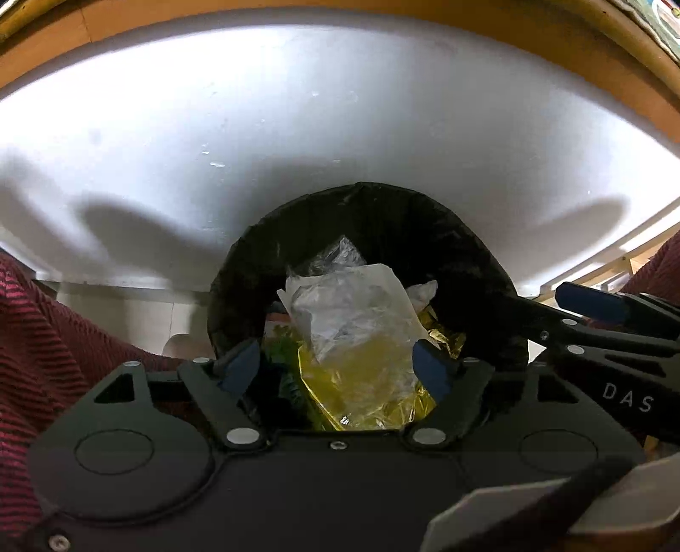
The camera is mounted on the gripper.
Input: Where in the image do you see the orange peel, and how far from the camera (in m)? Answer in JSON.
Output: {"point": null, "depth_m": null}
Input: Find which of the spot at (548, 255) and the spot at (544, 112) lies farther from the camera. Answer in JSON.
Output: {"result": "spot at (548, 255)"}
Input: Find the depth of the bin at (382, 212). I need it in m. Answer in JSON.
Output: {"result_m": 0.330}
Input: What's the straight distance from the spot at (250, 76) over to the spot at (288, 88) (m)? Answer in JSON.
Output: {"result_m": 0.030}
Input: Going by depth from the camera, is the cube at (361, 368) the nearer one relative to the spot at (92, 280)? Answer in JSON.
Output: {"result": null}
